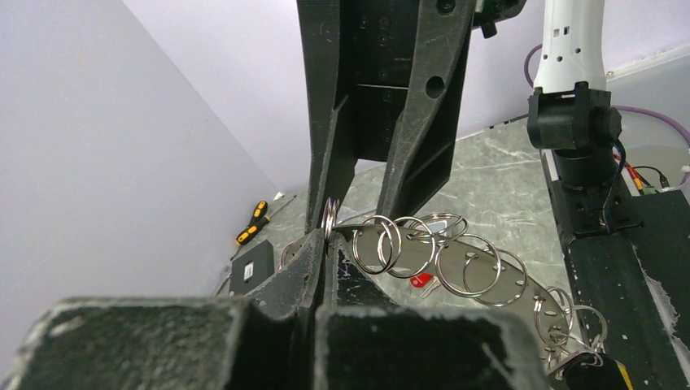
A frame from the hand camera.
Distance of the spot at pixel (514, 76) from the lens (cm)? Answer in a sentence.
I'd say 68.9 cm.
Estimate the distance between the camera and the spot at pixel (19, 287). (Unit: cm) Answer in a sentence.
It's 54.4 cm away.
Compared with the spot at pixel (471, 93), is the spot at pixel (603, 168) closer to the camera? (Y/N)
Y
